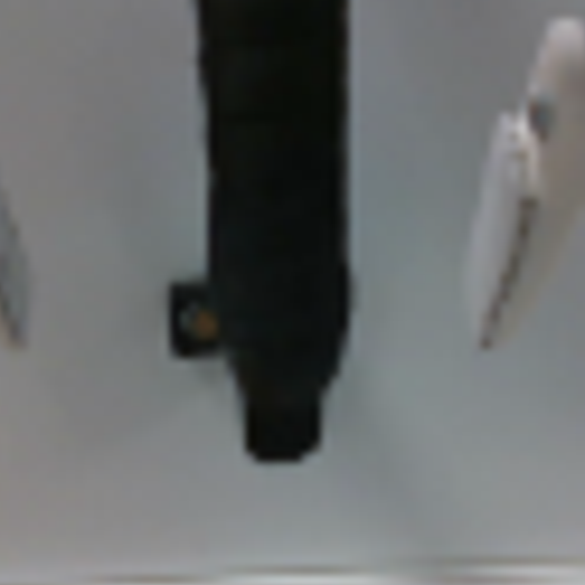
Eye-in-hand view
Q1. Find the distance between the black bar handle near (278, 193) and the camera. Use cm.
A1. roughly 19 cm

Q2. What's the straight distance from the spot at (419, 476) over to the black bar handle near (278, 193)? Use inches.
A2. roughly 6 in

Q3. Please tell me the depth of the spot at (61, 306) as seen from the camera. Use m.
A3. roughly 0.28 m

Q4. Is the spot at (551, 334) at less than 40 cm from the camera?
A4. yep

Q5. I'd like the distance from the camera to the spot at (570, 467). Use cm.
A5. roughly 31 cm

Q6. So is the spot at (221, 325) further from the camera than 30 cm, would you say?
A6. nope

